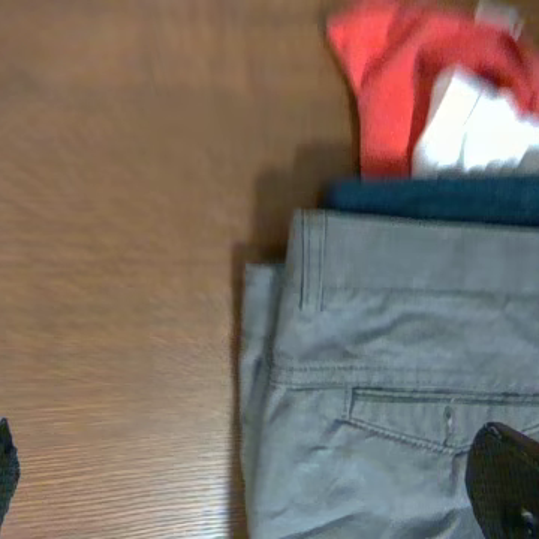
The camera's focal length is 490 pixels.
So is the grey shorts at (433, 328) left of the fingers, or right of them?
[1] right [2] left
[1] right
How far forward is the grey shorts, measured from the fingertips along where the gripper points?
[1] 13.2 inches [2] 2.9 inches [3] 6.1 inches
[3] 6.1 inches
